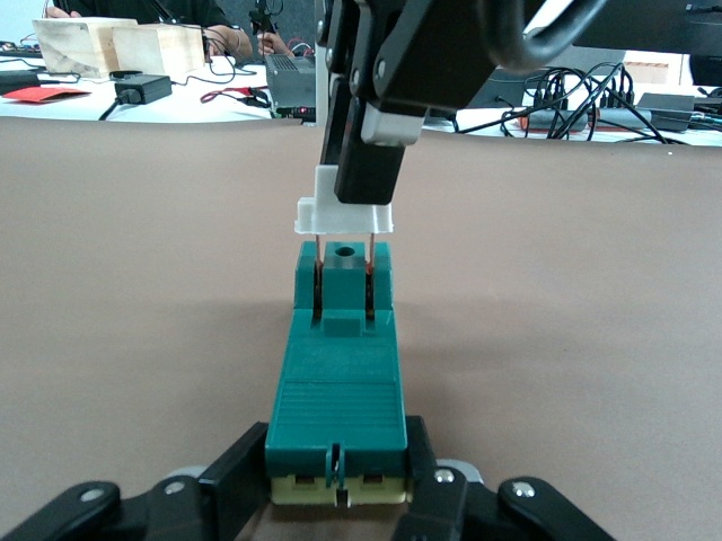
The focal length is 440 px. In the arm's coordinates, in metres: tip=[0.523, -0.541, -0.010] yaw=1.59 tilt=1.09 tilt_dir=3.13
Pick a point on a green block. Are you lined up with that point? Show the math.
Green block: at (340, 384)
Going straight down, the gripper lands at: (337, 440)
Gap right in the picture ≈ 0.000 m
Gap up in the picture ≈ -0.003 m
Picture right, in the arm's axes = (cos(yaw), sin(yaw)) = (cos(1.59), sin(1.59)) = (-0.019, 1.000)
Picture up, in the arm's axes = (-sin(yaw), cos(yaw)) = (-1.000, -0.019)
Move = gap right × picture right + gap up × picture up = 0.000 × (-0.019, 1.000) + (-0.003) × (-1.000, -0.019) = (0.003, 0.000) m
New position = tip + move = (0.523, -0.541) + (0.003, 0.000) = (0.526, -0.541) m
Length of the move = √(0.003² + 0.000²) = 0.003 m
Lined up (within 0.02 m)? 0.003 < 0.02, so yes
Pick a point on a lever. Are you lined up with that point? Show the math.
Lever: at (344, 215)
Going straight down, the gripper lands at: (337, 440)
Gap right in the picture ≈ -0.001 m
Gap up in the picture ≈ 0.047 m
Picture right, in the arm's axes = (cos(yaw), sin(yaw)) = (cos(1.59), sin(1.59)) = (-0.019, 1.000)
Picture up, in the arm's axes = (-sin(yaw), cos(yaw)) = (-1.000, -0.019)
Move = gap right × picture right + gap up × picture up = -0.001 × (-0.019, 1.000) + 0.047 × (-1.000, -0.019) = (-0.047, -0.002) m
New position = tip + move = (0.523, -0.541) + (-0.047, -0.002) = (0.476, -0.543) m
Length of the move = √((-0.047)² + (-0.002)²) = 0.047 m
Lined up (within 0.02 m)? 0.047 ≥ 0.02, so no
